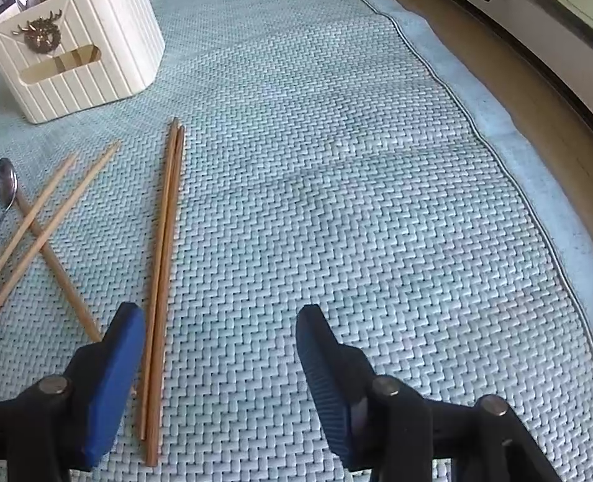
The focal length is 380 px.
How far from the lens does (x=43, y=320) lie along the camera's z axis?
7.53 inches

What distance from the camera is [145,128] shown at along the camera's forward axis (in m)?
0.29

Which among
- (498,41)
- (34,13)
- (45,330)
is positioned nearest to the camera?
(45,330)

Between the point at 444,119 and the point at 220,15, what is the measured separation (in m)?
0.34

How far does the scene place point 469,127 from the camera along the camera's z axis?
0.26 m

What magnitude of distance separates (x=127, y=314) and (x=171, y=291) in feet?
0.33

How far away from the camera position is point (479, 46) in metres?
0.33

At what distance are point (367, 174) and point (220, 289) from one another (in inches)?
4.51

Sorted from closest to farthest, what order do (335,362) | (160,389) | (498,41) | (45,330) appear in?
(335,362) < (160,389) < (45,330) < (498,41)

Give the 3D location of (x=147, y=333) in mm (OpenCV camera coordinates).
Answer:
(-73, 48, 176)

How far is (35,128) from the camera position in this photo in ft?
1.08

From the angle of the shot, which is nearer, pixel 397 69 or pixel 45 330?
pixel 45 330

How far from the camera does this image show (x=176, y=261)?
0.21 metres

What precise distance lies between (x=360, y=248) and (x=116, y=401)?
151 millimetres

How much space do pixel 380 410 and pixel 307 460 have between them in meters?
0.09

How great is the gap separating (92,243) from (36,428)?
0.19 meters

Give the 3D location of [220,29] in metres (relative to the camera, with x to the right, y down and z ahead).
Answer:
(-0.083, -0.255, 0.403)

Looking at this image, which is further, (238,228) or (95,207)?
(95,207)

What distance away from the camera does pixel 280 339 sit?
18.0cm

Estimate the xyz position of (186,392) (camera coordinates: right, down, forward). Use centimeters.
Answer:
(-4.9, 7.3, 16.6)

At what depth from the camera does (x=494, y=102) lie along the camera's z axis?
10.58 inches

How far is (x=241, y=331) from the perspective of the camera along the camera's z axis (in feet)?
0.60

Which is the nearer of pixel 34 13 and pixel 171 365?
pixel 171 365
